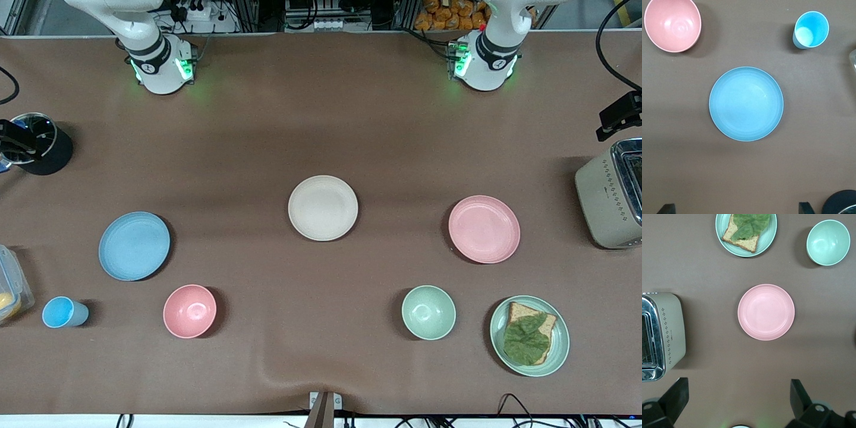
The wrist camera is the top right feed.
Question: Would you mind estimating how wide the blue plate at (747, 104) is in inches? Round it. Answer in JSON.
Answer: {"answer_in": 8}

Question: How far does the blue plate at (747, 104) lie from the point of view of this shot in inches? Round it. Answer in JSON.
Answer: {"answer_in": 23}

